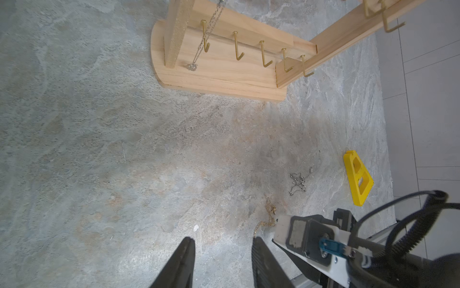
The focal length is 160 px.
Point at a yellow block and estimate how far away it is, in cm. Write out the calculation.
Location: (357, 171)
Edges: (353, 150), (365, 199)
Span in the image = √((365 - 353)² + (199 - 150)²) = 50 px
Real span ≈ 12.4 cm
Depth = focal length · real span / span in the image = 160 · 12.4 / 50 = 39.7 cm
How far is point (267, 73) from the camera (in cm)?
29.7
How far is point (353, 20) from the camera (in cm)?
19.6
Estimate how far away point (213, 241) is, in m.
0.240
